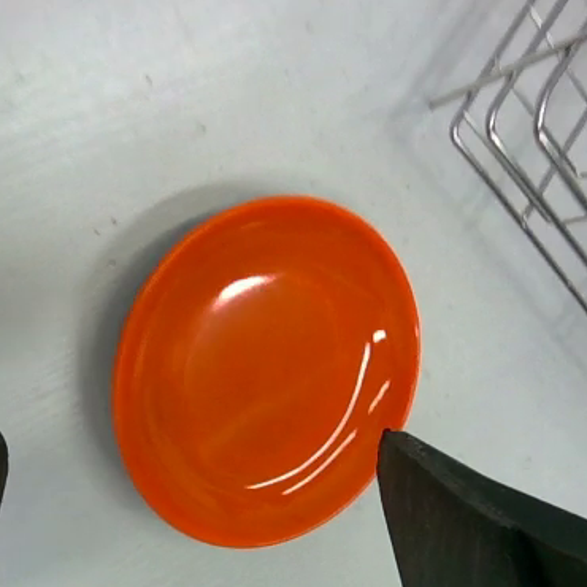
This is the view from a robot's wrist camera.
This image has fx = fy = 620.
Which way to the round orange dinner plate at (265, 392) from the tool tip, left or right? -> Right
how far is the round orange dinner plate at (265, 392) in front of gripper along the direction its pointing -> Approximately 3.4 inches
